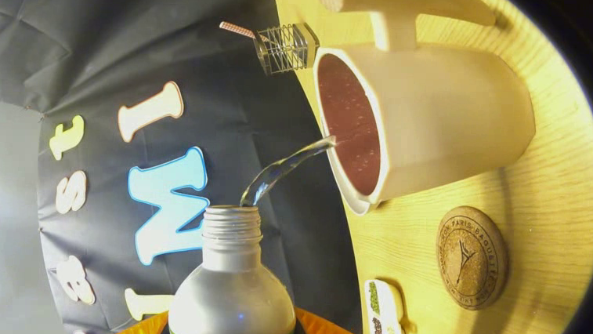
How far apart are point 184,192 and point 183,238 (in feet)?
0.507

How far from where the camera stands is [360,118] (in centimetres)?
14.8

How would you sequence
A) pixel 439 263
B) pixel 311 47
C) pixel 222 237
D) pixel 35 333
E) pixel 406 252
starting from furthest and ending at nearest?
pixel 35 333 → pixel 311 47 → pixel 406 252 → pixel 439 263 → pixel 222 237

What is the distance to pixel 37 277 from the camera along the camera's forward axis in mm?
723

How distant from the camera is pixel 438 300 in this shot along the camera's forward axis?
0.203 m

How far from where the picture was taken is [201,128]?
0.731 m

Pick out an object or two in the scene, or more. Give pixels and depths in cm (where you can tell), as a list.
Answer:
- wooden table [547, 190]
- cup [429, 128]: 8.8 cm
- thin clear stream [284, 168]
- round cork coaster [471, 257]
- bottle [232, 323]: 8.2 cm
- small oblong dish [384, 314]: 29.9 cm

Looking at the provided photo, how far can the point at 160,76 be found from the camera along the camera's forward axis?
822 mm

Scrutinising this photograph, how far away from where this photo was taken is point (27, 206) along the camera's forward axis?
796 mm

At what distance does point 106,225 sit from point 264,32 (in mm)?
833

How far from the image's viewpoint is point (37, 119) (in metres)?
0.917

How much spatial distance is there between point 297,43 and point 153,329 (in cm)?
47.9

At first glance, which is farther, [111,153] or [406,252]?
[111,153]

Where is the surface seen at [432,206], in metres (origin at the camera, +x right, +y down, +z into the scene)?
(0.138, 0.037, 0.228)

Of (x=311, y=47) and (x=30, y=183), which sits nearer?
(x=311, y=47)

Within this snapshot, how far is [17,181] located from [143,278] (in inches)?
44.90

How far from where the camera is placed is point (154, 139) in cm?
74.8

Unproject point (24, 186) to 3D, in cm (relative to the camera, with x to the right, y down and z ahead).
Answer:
(-145.6, 3.6, 80.9)
